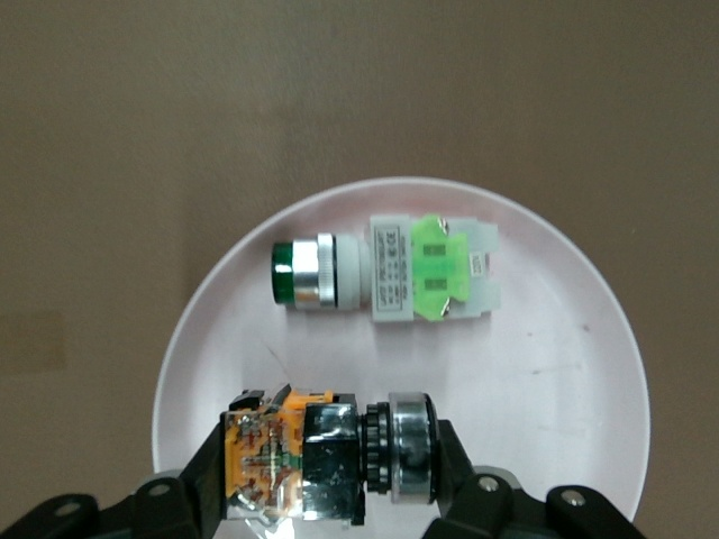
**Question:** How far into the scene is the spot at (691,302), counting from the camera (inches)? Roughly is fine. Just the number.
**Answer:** 7

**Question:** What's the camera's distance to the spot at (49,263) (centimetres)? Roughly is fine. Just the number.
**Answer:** 17

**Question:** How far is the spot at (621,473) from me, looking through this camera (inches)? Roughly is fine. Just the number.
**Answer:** 7

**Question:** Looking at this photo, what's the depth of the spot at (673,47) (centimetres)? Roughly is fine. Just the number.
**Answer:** 19

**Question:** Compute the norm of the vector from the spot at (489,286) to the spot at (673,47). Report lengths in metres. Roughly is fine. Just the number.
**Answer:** 0.14

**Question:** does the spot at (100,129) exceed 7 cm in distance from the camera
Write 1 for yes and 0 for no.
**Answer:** 1

